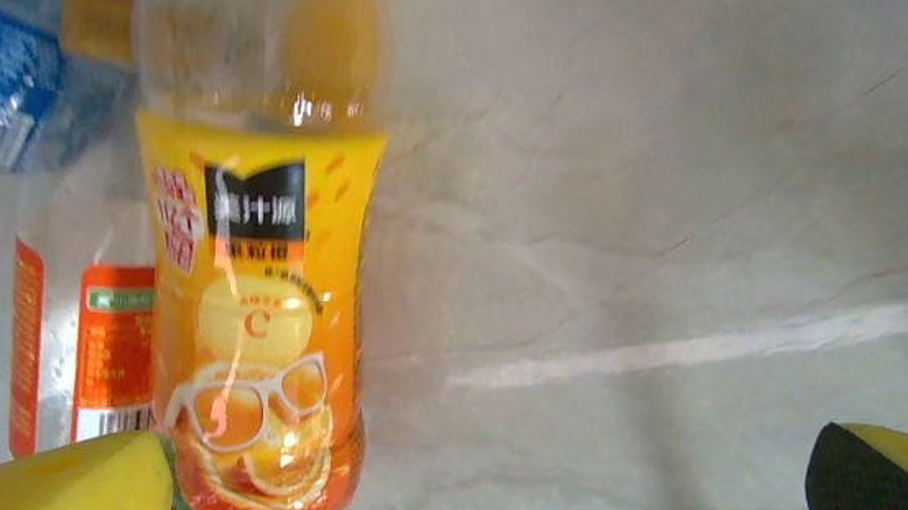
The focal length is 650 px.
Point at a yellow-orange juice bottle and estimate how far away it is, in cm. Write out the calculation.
Position in the image: (260, 13)
Endpoints: (148, 187), (372, 187)
Apparent size = 372 - 148 = 224 px
True size ~ 5.3 cm
Distance = focal length * true size / apparent size = 650 * 5.3 / 224 = 15.4 cm
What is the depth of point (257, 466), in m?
0.170
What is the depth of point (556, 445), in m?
0.196
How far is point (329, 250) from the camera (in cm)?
16.2
